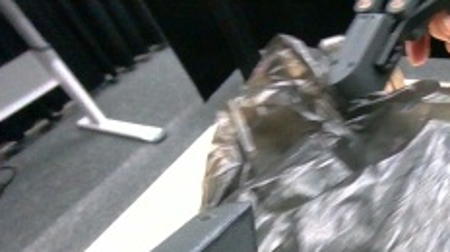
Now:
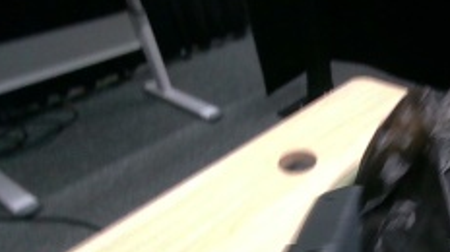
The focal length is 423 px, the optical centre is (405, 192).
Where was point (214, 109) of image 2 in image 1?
[157, 129]
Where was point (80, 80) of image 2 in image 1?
[6, 135]
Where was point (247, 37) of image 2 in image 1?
[167, 47]
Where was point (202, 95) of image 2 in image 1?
[141, 118]
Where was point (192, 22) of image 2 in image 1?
[108, 43]
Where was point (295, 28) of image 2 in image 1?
[211, 25]
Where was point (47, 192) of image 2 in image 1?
out of view
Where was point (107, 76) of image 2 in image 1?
[35, 122]
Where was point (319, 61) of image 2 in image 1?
[246, 53]
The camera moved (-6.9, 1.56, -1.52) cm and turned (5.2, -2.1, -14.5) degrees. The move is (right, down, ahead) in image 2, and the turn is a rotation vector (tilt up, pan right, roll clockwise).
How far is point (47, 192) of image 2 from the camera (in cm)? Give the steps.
In image 1: out of view, so can't triangulate
Estimated depth: about 146.7 cm
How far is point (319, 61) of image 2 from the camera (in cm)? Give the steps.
In image 1: (246, 53)
Lens distortion: small
With the camera's turn undone = (246, 53) rotated by (-5.2, 2.1, 14.5) degrees = (301, 64)
Shift in x = 301 - 319 = -18 px
Pixels from centre = 301 - 405 = -104 px
Depth = (focal length * move right - pixels from centre * move ahead) / shift = (423 * (-6.9) - (-104) * (-1.52)) / (-18) = (-2918.7 - 158.08) / (-18) = -3076.78 / (-18) = 170.9 cm
